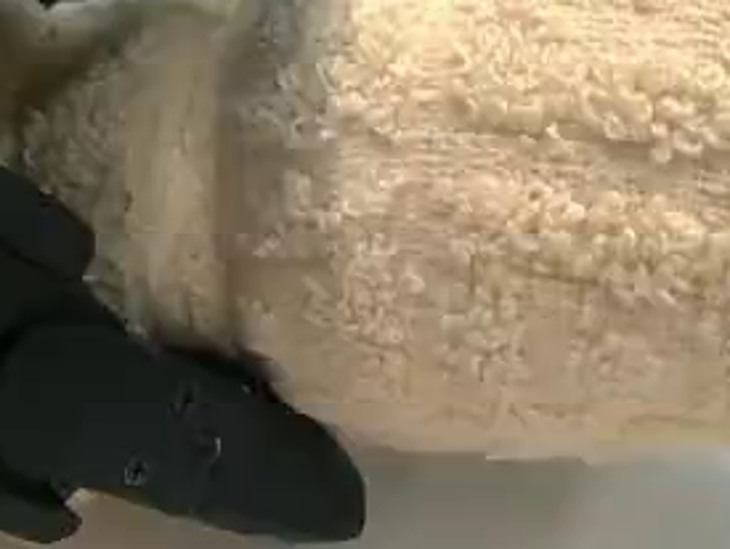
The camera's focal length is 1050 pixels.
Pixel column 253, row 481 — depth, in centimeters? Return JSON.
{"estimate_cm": 10.5}
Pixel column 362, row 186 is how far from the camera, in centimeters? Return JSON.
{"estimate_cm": 9.9}
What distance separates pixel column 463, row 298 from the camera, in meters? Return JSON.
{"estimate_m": 0.099}
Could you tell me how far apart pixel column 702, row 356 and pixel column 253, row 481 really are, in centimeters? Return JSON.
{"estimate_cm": 4.4}
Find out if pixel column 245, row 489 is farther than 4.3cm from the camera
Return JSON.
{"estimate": true}
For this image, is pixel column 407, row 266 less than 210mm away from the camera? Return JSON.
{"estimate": true}
